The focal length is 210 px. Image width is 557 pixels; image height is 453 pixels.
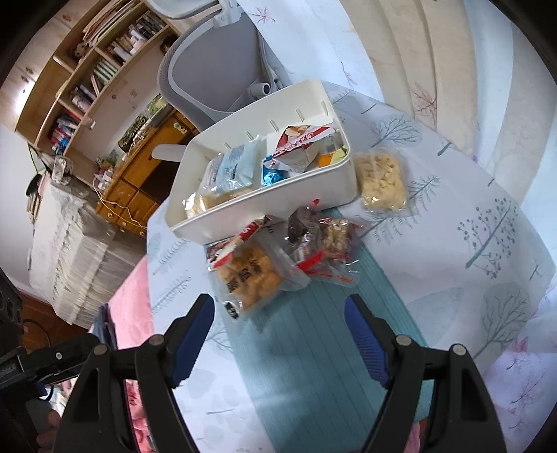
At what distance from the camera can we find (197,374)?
0.287 metres

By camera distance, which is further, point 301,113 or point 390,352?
point 301,113

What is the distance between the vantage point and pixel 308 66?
16.66 inches

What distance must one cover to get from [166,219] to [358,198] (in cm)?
31.7

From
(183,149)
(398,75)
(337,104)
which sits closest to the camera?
(398,75)

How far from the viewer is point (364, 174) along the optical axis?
0.255 metres

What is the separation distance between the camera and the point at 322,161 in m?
0.302

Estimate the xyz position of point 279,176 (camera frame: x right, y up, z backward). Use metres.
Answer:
(0.000, 0.103, -0.338)

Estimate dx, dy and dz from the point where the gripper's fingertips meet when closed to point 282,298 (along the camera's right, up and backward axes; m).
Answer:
(0.003, -0.040, -0.145)

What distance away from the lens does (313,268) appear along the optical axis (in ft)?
0.793

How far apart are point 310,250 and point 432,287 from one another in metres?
0.153

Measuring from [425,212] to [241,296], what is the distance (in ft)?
0.836

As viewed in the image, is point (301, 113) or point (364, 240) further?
point (301, 113)

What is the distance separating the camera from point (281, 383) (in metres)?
0.226

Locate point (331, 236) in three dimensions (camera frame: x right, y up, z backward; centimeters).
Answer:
(5.9, 0.3, -23.9)

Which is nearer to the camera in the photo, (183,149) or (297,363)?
(297,363)

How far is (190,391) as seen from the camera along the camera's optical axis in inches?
10.97

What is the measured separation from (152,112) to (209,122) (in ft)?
3.150

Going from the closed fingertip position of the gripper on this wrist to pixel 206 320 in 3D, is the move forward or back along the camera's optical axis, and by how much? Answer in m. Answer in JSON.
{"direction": "back", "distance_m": 0.026}

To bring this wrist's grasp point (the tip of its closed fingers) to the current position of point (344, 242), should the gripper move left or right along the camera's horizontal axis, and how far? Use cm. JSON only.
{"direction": "right", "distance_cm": 7.2}

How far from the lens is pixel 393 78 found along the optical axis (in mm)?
231

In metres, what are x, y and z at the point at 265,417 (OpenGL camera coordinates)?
(-0.019, -0.239, -0.212)

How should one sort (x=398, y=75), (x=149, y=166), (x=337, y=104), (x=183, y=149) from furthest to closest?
(x=149, y=166), (x=183, y=149), (x=337, y=104), (x=398, y=75)

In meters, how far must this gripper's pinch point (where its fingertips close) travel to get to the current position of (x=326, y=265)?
0.117

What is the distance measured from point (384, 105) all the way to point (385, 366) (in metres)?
0.434

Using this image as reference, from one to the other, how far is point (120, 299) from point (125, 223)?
2.185ft

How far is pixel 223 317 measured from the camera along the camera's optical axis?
0.306 m
